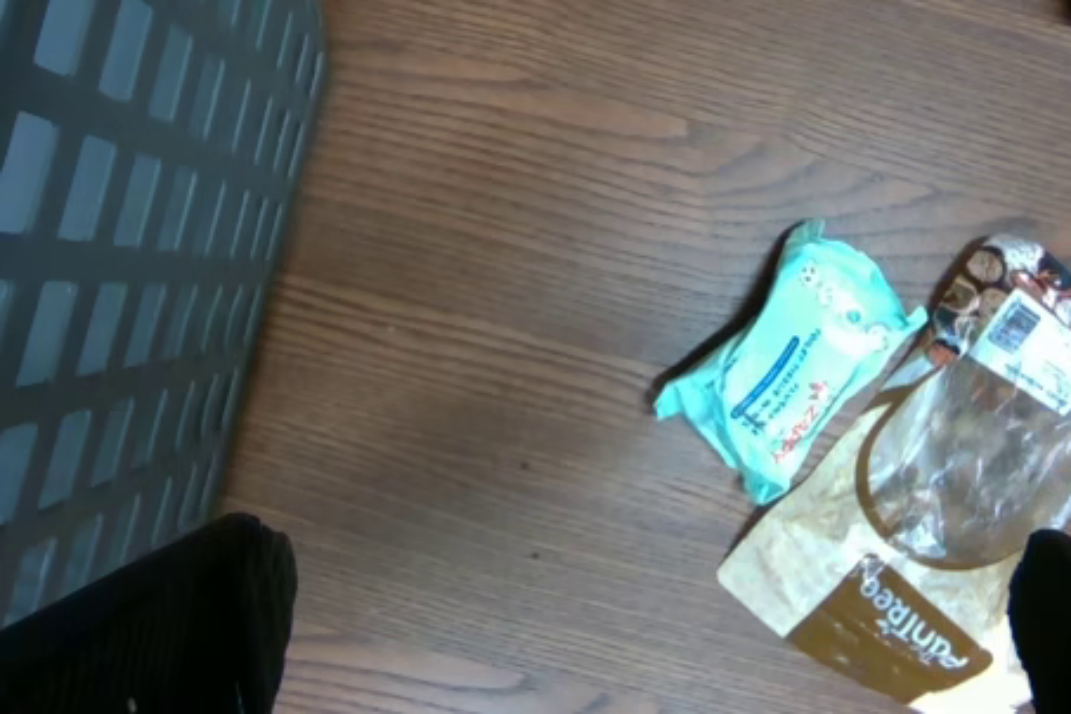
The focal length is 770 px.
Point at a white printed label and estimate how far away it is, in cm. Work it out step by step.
Location: (1029, 348)
Edges: (1017, 384), (1061, 323)
Span in pixels = sqrt((1061 - 1017)^2 + (384 - 323)^2) = 75 px
Real span ≈ 3.6 cm
Depth = focal length * real span / span in pixels = 770 * 3.6 / 75 = 37.0 cm
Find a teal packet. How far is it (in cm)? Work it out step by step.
Location: (771, 384)
Edges: (716, 449), (871, 261)
Span in pixels = sqrt((871 - 716)^2 + (449 - 261)^2) = 244 px
Real span ≈ 11.6 cm
Depth = focal length * real span / span in pixels = 770 * 11.6 / 244 = 36.6 cm
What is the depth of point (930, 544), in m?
0.353
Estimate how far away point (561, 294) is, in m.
0.381
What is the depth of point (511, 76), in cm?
38.2
